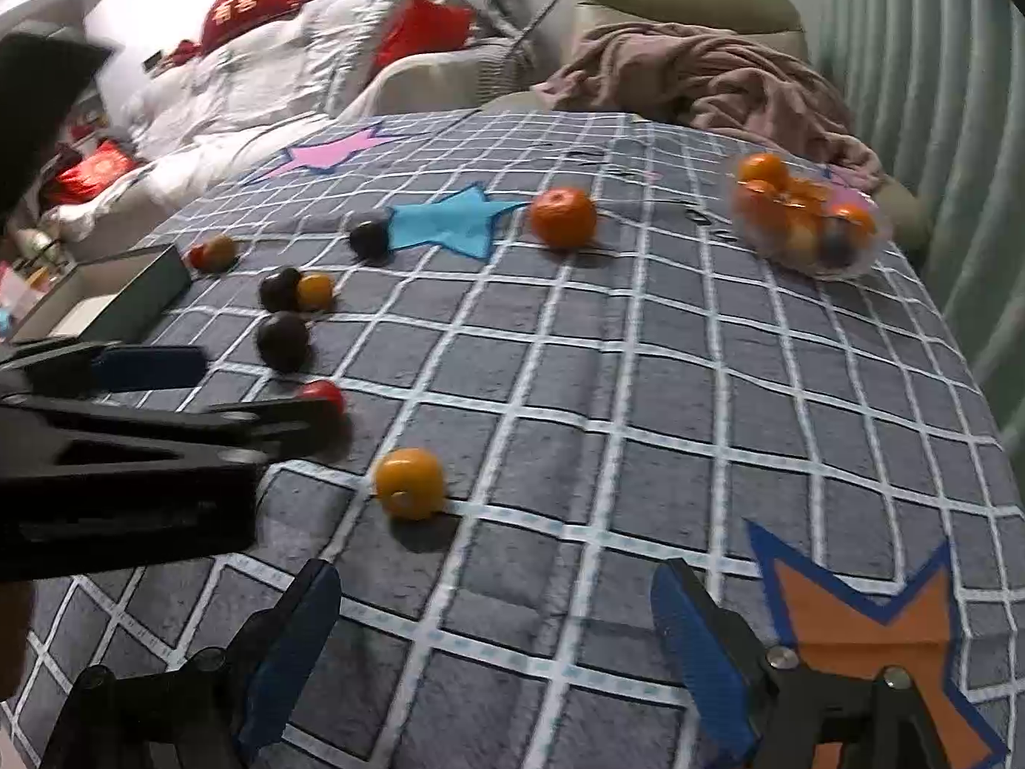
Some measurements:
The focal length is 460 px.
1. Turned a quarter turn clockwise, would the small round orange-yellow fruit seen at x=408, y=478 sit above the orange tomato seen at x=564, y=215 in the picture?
yes
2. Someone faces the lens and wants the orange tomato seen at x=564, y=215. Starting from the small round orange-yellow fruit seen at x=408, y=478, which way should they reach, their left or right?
left
